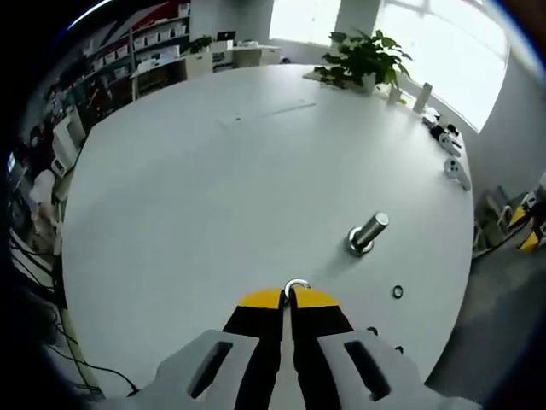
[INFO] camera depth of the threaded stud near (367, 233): 18 centimetres.
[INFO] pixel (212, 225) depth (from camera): 21 centimetres.
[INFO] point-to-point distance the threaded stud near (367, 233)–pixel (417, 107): 114 centimetres.
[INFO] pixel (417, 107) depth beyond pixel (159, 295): 60 centimetres.
